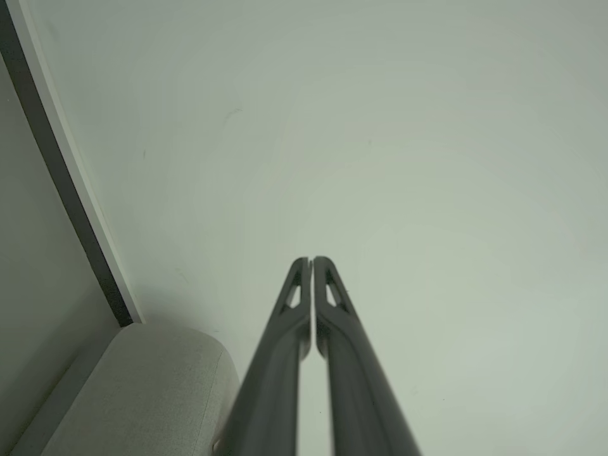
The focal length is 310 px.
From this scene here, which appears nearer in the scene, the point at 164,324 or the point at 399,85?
the point at 399,85

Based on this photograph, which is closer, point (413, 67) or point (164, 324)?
point (413, 67)

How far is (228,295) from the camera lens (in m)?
0.748

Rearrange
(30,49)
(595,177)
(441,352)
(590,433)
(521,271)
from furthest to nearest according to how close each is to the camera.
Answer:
1. (590,433)
2. (441,352)
3. (521,271)
4. (595,177)
5. (30,49)

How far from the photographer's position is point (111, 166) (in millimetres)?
590

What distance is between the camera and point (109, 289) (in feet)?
2.426

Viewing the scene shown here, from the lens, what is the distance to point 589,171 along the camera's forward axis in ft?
1.873

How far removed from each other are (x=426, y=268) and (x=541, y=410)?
79.9cm

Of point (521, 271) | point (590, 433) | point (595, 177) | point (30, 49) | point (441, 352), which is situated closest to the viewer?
point (30, 49)

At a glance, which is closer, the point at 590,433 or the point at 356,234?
the point at 356,234

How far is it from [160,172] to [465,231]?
2.061ft

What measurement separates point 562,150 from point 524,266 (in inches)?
10.49

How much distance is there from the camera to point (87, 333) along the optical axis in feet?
2.241

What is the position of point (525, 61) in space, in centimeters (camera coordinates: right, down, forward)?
(35.5, -26.8, 48.7)

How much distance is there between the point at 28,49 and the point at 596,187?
104.2 cm

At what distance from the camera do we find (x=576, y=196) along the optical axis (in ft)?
1.960

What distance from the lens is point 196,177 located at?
598mm

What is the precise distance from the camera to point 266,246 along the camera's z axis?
67.3 centimetres

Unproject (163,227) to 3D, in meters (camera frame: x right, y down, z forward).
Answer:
(-0.298, -0.002, 0.654)

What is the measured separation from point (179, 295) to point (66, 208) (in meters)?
0.305

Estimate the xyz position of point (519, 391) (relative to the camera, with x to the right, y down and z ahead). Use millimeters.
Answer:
(684, 519, 924)

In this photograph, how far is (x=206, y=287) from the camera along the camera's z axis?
73.7 cm

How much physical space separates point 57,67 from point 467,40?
664mm
